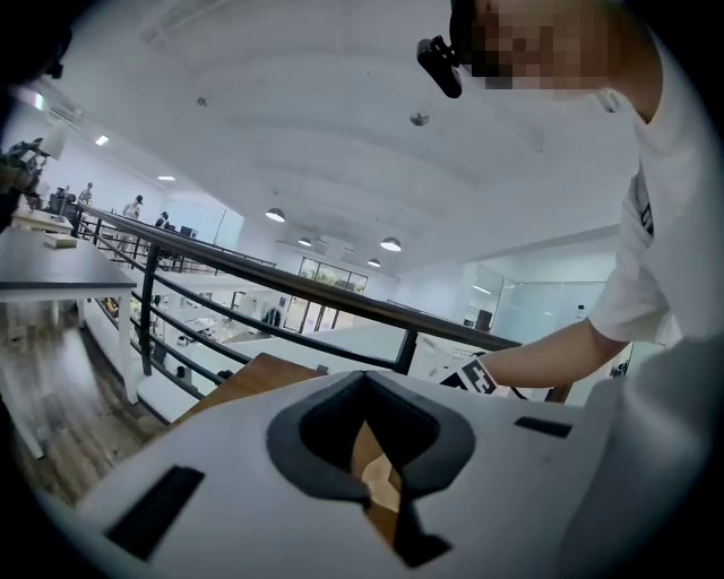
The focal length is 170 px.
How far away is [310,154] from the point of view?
3088 mm

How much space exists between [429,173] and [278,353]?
4060 millimetres

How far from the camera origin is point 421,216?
437.9cm

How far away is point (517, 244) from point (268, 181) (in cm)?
584.1

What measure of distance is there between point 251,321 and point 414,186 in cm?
398.7

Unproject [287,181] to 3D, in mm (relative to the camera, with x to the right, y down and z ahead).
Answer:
(-2022, -2985, 4100)

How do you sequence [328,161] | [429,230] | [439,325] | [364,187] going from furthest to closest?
[429,230], [364,187], [328,161], [439,325]

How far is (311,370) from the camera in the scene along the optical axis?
21.04 inches

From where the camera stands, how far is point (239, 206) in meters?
4.20

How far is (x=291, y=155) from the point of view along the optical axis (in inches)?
124.11

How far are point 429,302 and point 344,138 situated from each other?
419.1cm

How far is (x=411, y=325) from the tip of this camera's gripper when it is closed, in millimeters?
577

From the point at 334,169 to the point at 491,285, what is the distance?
15.624 feet

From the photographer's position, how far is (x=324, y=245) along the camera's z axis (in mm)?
6685

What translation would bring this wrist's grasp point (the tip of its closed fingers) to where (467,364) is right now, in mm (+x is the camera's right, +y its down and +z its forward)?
(144, 56, 98)

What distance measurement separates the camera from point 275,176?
3.94 m

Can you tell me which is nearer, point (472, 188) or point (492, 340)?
point (492, 340)

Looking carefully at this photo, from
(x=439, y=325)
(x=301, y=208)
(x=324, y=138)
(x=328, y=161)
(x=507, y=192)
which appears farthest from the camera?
(x=301, y=208)

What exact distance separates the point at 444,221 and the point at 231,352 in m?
4.89

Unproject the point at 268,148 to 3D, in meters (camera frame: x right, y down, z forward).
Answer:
(-2.071, -3.160, 2.937)

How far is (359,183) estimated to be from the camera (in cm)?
380.1

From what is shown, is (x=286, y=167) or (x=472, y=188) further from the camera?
(x=286, y=167)

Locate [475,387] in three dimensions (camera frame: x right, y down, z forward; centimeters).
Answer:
(15.0, 13.0, 18.0)

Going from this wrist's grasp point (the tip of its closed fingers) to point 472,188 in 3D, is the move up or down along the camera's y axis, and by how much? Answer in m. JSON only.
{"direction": "up", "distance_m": 2.055}

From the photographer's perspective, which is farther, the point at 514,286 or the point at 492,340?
the point at 514,286

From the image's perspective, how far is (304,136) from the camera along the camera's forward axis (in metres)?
2.59

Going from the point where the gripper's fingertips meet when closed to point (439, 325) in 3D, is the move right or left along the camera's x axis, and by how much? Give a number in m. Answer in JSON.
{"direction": "right", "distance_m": 0.316}
